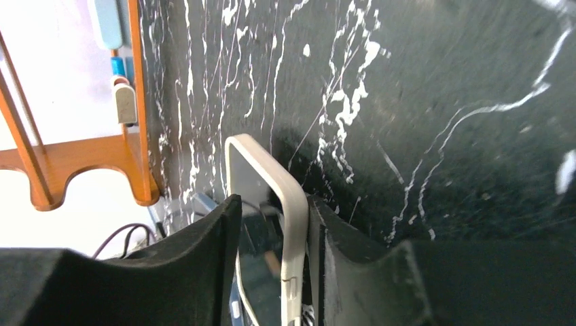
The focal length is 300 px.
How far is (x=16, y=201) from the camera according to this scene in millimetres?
629

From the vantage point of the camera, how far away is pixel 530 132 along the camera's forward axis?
0.073 metres

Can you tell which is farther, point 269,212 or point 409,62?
point 269,212

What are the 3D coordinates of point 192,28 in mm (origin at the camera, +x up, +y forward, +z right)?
(112, 237, -78)

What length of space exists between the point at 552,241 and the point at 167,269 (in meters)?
0.092

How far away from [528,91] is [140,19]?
0.418 m

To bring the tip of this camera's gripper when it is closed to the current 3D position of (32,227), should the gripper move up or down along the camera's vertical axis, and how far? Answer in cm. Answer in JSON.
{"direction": "down", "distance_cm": 12.4}

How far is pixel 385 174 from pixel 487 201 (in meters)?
0.035

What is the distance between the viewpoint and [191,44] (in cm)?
24.6

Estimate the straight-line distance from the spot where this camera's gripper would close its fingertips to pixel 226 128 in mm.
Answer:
96

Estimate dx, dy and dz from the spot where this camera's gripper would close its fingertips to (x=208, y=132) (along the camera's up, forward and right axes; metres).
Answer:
(0.047, 0.107, -0.061)

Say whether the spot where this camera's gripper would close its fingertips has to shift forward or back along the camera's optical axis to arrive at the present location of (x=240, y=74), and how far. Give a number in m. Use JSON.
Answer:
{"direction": "forward", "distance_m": 0.039}

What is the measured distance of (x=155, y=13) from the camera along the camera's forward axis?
31.1cm

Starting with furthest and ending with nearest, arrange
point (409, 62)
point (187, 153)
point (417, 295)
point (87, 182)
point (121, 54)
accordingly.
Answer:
point (87, 182) → point (121, 54) → point (187, 153) → point (409, 62) → point (417, 295)

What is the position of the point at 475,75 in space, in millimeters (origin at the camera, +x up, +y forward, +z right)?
(25, 80, 52)

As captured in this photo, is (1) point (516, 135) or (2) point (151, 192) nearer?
(1) point (516, 135)

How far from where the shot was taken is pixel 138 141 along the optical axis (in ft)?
1.635

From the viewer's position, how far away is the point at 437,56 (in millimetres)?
88

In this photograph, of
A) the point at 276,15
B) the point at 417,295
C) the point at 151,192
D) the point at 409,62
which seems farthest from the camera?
the point at 151,192

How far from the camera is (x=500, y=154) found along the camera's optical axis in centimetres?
7.9

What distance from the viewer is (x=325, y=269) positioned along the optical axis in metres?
0.078

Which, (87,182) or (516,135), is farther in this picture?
(87,182)

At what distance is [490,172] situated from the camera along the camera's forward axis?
0.271 feet

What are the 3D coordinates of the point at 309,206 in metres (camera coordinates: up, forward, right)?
(-0.017, 0.129, 0.009)

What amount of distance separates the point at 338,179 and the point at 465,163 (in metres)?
0.056

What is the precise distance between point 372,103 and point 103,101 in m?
0.682

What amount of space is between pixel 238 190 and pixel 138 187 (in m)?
0.400
